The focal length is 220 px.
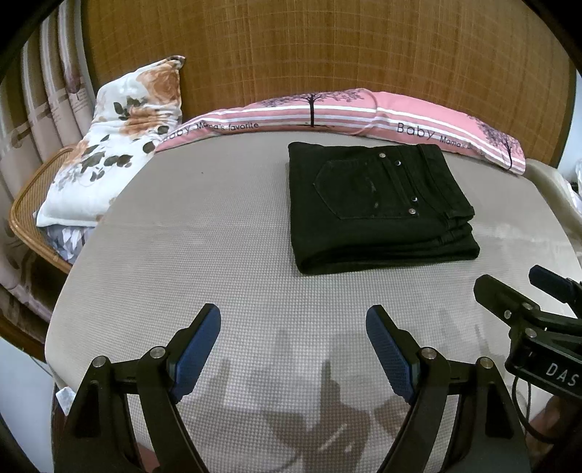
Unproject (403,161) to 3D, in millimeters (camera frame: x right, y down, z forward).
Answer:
(166, -126, 287)

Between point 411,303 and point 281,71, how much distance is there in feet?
2.117

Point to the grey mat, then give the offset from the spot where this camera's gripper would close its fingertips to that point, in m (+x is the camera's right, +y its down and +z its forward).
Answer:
(218, 255), offset (-0.089, -0.024, 0.132)

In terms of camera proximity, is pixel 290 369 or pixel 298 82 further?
pixel 298 82

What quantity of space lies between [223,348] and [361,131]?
47.8 centimetres

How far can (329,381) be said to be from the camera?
0.171 metres

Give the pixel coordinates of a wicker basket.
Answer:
(28,203)

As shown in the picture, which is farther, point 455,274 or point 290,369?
point 455,274

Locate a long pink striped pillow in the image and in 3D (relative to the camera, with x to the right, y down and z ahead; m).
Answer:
[363, 113], at (0.154, -0.285, 0.402)

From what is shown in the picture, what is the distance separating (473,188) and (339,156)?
305 mm

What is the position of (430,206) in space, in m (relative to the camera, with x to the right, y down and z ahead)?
(0.184, -0.053, 0.254)

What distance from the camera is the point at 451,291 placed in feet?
0.702

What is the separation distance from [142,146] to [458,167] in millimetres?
807

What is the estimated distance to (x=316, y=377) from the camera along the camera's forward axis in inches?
6.84

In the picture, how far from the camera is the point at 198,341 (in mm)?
84

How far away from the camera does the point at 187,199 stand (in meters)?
0.334

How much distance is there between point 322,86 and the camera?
51.9cm

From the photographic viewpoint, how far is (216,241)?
0.275 m

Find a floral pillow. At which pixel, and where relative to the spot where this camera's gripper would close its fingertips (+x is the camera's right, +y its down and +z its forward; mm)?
(112, 146), offset (-528, -329, 318)

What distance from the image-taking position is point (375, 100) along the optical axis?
1.286 ft

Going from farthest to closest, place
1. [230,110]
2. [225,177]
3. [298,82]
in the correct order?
[298,82], [230,110], [225,177]
